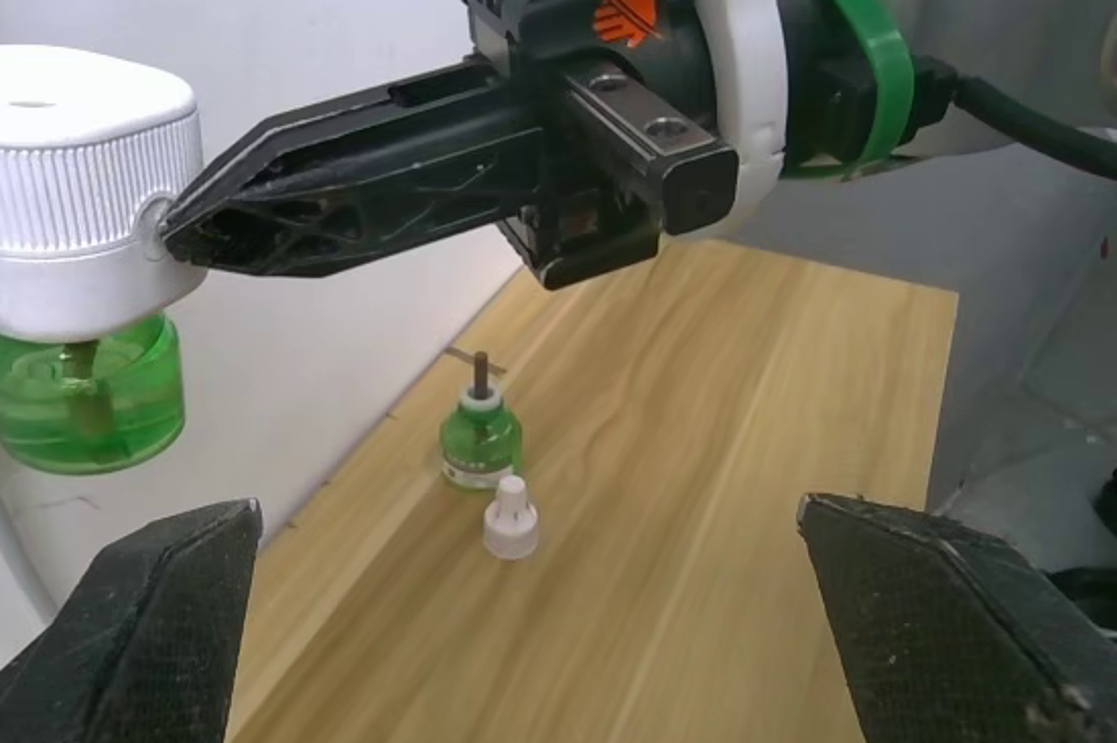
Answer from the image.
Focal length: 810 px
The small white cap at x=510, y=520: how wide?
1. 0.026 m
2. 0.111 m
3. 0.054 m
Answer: 1
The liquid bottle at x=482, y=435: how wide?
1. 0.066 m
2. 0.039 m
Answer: 2
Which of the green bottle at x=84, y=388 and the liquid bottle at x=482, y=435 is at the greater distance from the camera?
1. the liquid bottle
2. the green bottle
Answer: 1
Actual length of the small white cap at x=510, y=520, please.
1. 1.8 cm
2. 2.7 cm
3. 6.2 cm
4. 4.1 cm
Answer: 4
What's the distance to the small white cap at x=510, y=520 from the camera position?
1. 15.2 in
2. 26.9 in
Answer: 1
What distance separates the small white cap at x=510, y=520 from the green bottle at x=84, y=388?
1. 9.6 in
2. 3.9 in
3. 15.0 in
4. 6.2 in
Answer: 1
